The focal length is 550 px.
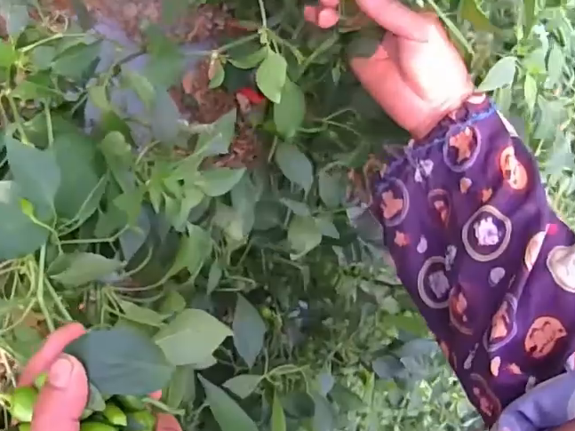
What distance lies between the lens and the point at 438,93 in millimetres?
377

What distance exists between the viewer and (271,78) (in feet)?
1.150

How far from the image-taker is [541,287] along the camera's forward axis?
0.323 meters

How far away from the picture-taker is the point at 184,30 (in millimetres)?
686

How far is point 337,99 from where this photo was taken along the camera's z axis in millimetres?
466

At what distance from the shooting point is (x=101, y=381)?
23.8 centimetres

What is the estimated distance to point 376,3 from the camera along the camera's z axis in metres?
0.348

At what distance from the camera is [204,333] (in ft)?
1.103
